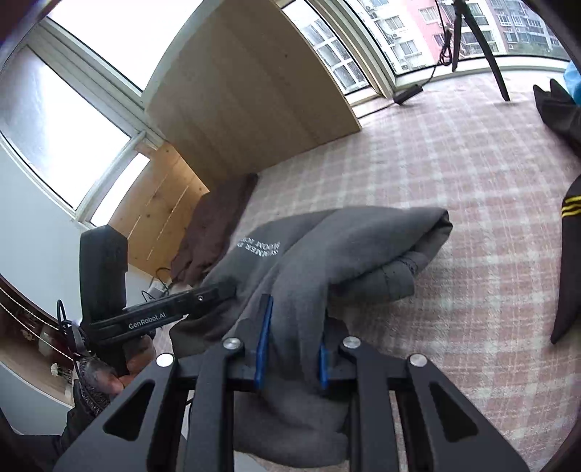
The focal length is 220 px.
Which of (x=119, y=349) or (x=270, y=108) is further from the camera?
(x=270, y=108)

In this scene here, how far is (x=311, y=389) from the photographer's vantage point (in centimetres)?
9.3

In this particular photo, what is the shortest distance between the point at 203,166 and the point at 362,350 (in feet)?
2.499

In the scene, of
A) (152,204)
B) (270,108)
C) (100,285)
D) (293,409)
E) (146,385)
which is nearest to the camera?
(146,385)

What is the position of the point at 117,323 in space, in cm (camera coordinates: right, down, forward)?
(-13.1, 6.2, 12.4)

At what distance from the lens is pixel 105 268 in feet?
0.431

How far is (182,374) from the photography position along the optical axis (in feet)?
0.211

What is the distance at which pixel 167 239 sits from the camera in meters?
0.718

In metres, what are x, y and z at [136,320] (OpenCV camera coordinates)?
(-0.119, 0.061, 0.136)

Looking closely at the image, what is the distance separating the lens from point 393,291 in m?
0.121

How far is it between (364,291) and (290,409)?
0.079m

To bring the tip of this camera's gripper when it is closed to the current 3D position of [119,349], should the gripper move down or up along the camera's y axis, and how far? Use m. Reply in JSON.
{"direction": "down", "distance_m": 0.052}

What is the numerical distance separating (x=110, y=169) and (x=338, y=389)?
0.848 metres

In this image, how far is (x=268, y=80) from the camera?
392 mm

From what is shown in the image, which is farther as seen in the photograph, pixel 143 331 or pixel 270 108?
pixel 270 108

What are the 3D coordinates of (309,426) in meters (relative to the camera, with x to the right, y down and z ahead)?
(0.010, 0.092, 0.083)

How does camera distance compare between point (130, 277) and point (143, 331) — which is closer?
point (143, 331)

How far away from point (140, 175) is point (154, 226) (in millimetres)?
190

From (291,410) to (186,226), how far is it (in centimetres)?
79.4

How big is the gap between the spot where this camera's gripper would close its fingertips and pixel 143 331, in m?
0.120

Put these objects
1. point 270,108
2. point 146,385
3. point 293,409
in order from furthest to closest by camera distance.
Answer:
point 270,108 → point 293,409 → point 146,385

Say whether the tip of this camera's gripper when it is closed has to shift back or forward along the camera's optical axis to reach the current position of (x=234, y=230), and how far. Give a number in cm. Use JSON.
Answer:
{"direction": "forward", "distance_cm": 39.1}

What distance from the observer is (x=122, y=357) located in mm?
128

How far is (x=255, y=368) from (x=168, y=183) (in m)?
0.814

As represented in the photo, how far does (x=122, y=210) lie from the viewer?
594 mm

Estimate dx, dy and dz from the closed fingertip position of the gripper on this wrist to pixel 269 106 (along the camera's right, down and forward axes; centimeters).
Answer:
(-4.7, -35.1, 32.3)

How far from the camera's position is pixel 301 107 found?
432 mm
